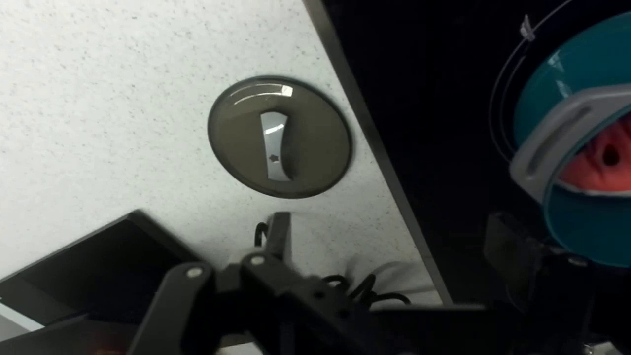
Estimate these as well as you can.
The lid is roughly 11.1 cm across.
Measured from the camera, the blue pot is 18.4 cm away.
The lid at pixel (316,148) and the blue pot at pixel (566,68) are 15.8 cm apart.
